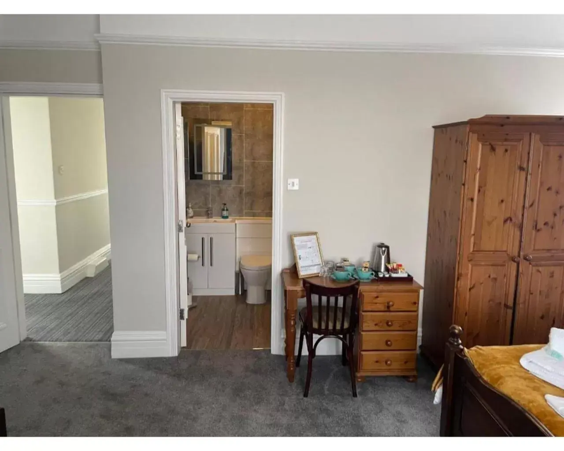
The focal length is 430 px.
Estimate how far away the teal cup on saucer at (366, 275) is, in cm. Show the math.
Opposite edges: (356, 275), (374, 277)
Physical span ≈ 13.2 cm
Span in the image = √((374 − 356)² + (277 − 275)²) = 18 px
Depth = focal length × physical span ÷ span in the image = 430 × 13.2 ÷ 18 = 315.3 cm
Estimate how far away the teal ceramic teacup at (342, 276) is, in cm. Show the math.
Opposite edges: (331, 275), (351, 276)
Physical span ≈ 14.4 cm
Span in the image = √((351 − 331)² + (276 − 275)²) = 20 px
Depth = focal length × physical span ÷ span in the image = 430 × 14.4 ÷ 20 = 309.6 cm
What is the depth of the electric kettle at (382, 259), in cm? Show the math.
Opposite edges: (383, 243), (380, 272)
Physical span ≈ 22.7 cm
Span in the image = √((383 − 380)² + (272 − 243)²) = 29 px
Depth = focal length × physical span ÷ span in the image = 430 × 22.7 ÷ 29 = 336.6 cm
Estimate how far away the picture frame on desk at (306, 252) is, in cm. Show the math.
Opposite edges: (303, 232), (312, 276)
Physical span ≈ 33.7 cm
Span in the image = √((312 − 303)² + (276 − 232)²) = 45 px
Depth = focal length × physical span ÷ span in the image = 430 × 33.7 ÷ 45 = 322.0 cm
